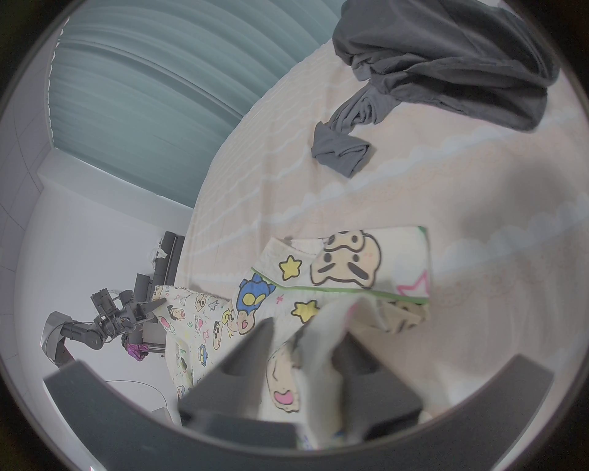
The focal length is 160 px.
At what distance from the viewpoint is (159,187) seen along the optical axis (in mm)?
1682

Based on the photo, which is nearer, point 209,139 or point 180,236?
point 209,139

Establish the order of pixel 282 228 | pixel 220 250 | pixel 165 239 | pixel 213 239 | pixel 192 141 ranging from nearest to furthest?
pixel 282 228, pixel 220 250, pixel 213 239, pixel 192 141, pixel 165 239

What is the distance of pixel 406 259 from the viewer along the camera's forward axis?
0.272 ft

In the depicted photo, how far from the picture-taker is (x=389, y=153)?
112 millimetres

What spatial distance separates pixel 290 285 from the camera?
12.6 cm

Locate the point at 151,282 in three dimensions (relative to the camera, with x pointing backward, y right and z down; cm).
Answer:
(-155.8, -181.8, 59.5)

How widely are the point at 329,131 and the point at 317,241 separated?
0.120 metres

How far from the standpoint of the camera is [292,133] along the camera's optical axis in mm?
251

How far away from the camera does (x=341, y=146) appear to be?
135 millimetres

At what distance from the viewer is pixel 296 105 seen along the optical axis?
0.292m

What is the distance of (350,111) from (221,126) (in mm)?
1438

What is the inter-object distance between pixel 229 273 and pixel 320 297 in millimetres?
188

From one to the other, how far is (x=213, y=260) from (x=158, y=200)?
2321 millimetres

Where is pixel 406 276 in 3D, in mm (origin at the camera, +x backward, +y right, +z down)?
(-80, 66, 23)

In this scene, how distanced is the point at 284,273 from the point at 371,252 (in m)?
0.076

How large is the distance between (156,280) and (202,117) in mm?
1897

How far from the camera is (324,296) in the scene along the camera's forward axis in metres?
0.105

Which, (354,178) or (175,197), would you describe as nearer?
(354,178)

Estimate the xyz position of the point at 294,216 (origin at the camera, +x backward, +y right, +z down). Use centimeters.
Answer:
(-17.0, 0.1, -2.1)

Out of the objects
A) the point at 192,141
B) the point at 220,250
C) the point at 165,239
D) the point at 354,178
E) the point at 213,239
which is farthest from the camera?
the point at 165,239

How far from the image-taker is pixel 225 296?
0.770 ft

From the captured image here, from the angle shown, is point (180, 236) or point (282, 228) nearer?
point (282, 228)
